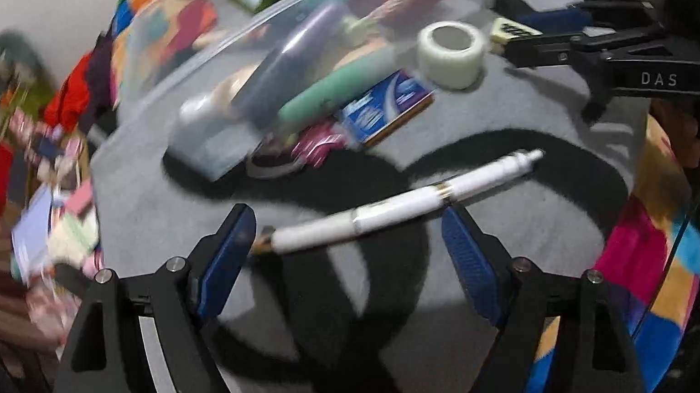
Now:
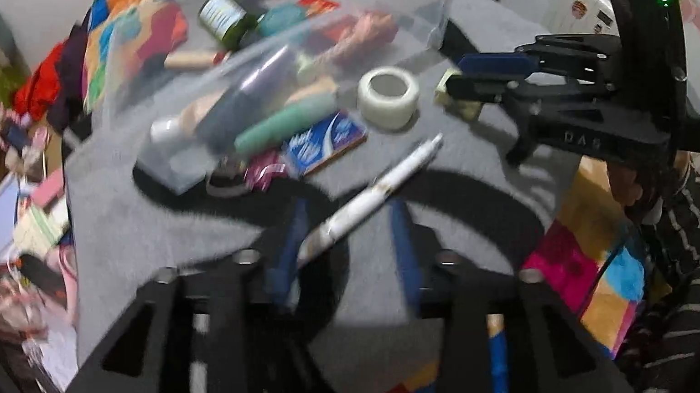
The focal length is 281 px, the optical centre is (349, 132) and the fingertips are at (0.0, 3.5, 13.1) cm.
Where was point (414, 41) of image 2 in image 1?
[466, 2]
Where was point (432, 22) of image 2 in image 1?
out of view
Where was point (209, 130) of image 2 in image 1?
[249, 102]
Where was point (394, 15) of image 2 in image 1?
out of view
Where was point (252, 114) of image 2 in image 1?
[298, 81]
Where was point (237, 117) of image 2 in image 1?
[281, 85]
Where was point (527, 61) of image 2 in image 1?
[584, 15]
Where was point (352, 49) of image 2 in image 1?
[404, 5]
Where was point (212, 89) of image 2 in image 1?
[250, 60]
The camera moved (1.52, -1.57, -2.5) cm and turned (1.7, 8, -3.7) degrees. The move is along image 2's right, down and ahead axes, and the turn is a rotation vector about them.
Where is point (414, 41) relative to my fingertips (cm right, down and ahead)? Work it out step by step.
In image 1: (466, 2)
Lens distortion: too large to triangulate
Depth ≈ 22.0 cm
Right of the camera ≈ 5.4 cm
Down from the camera ≈ -7.6 cm
From the fingertips = (right, down, depth) - fingertips = (5.4, -7.6, 22.0) - (0.0, 3.5, 13.1) = (5.4, -11.1, 8.9) cm
Would closing now pinch that exact spot? no
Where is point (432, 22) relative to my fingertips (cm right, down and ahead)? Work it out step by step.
In image 1: out of view, so can't triangulate
Depth ≈ 21.5 cm
Right of the camera ≈ 7.0 cm
Down from the camera ≈ -9.2 cm
From the fingertips = (right, down, depth) - fingertips = (7.0, -9.2, 21.5) - (0.0, 3.5, 13.1) = (7.0, -12.7, 8.4) cm
Would closing now pinch that exact spot? no
